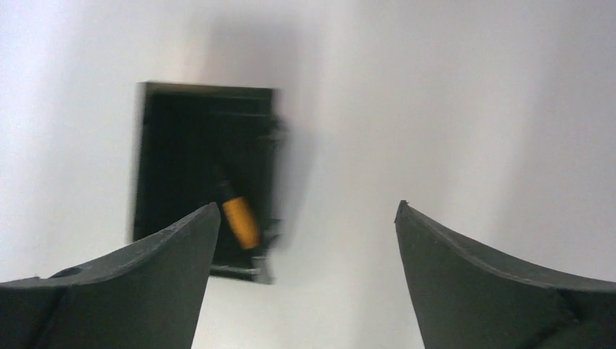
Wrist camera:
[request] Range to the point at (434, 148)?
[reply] 31.5 cm
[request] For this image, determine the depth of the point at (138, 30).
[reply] 33.4 cm
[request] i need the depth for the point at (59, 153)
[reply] 34.7 cm
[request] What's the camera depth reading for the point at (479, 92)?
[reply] 31.0 cm
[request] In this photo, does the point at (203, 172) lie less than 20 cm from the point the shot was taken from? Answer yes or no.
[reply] No
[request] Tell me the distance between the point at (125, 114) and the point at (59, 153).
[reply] 8.9 cm
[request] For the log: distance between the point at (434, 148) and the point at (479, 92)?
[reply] 7.1 cm
